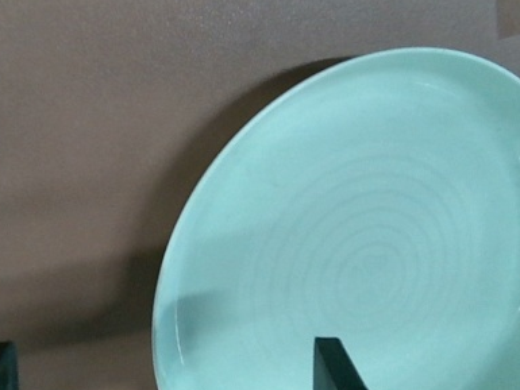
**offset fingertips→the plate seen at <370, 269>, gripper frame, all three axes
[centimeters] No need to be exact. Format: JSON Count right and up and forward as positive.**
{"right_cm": 8, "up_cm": 1, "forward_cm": 4}

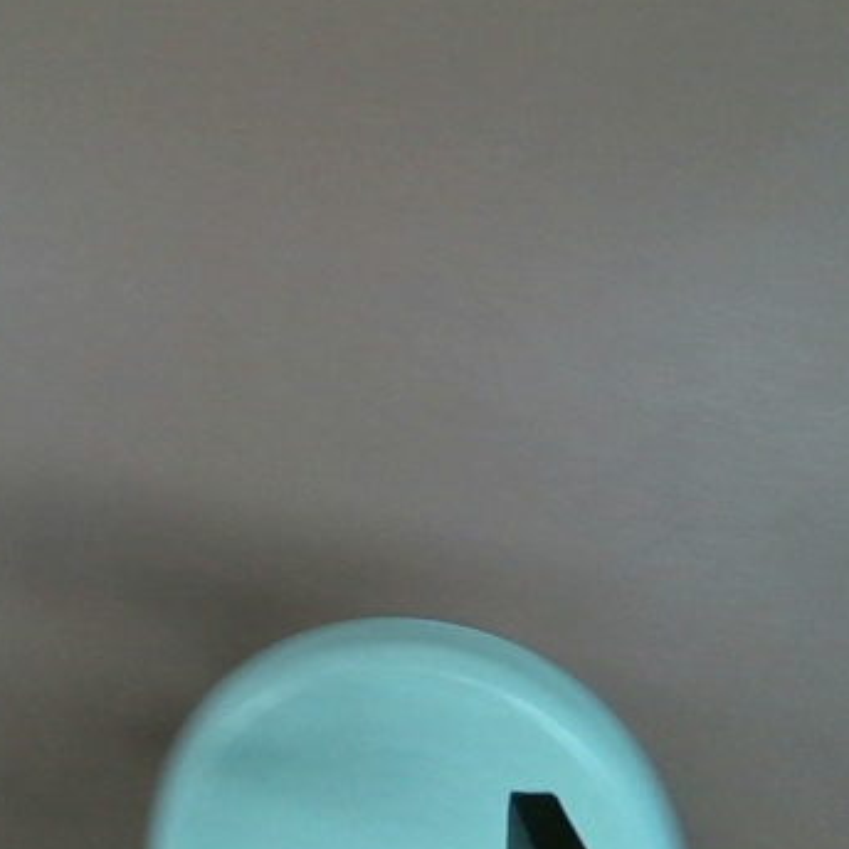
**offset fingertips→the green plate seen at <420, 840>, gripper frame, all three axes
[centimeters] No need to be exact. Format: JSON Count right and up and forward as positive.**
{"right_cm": 5, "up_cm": -7, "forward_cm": 13}

